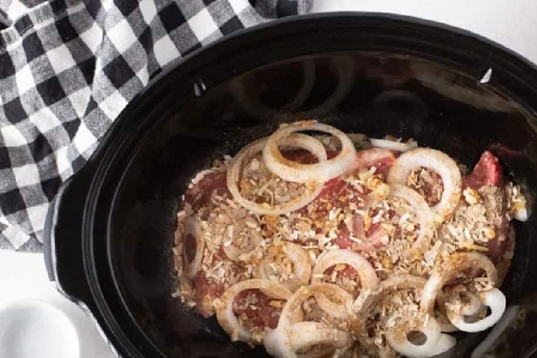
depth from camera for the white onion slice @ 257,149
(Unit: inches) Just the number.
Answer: 29.9
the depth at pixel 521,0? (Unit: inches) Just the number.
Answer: 30.5
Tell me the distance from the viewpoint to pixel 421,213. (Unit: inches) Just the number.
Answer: 29.5
